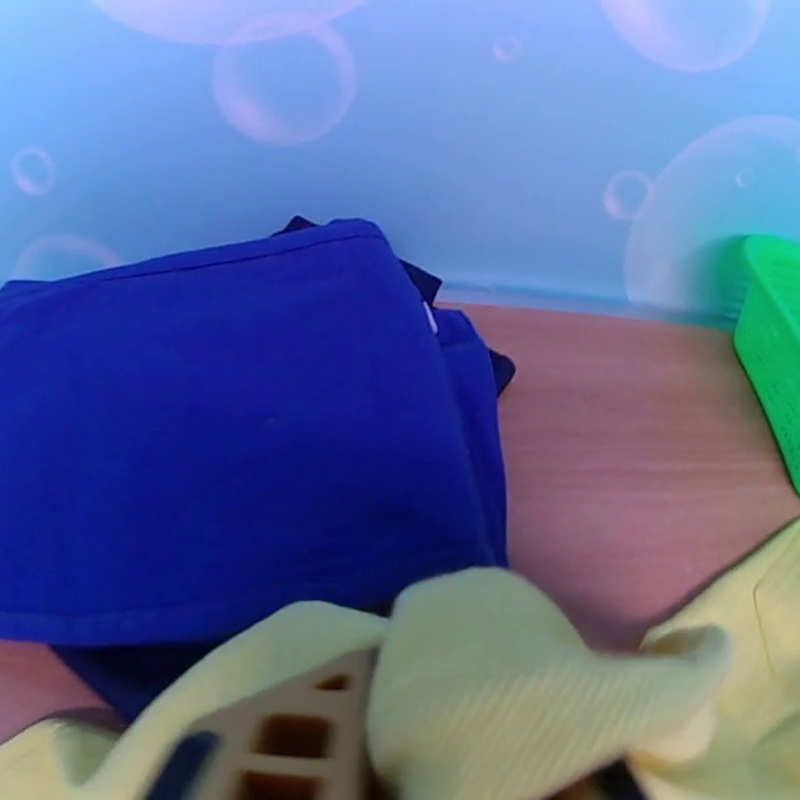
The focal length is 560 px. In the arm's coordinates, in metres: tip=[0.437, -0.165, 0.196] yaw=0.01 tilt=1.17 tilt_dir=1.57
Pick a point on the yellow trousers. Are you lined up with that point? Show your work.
Yellow trousers: at (500, 684)
Going straight down, the gripper lands at: (392, 746)
Error right in the picture ≈ 0.010 m
Error up in the picture ≈ -0.007 m (measured in the arm's xy plane; from this camera angle, the point appears above the landing spot)
Picture right, in the arm's axes = (cos(yaw), sin(yaw)) = (cos(0.01), sin(0.01)) = (1.000, 0.010)
Picture up, in the arm's axes = (-sin(yaw), cos(yaw)) = (-0.010, 1.000)
Move = error right × picture right + error up × picture up = 0.010 × (1.000, 0.010) + (-0.007) × (-0.010, 1.000) = (0.010, -0.007) m
New position = tip + move = (0.437, -0.165) + (0.010, -0.007) = (0.447, -0.172) m
Length of the move = √(0.010² + (-0.007)²) = 0.012 m
Lined up (within 0.02 m)? 0.012 < 0.02, so yes
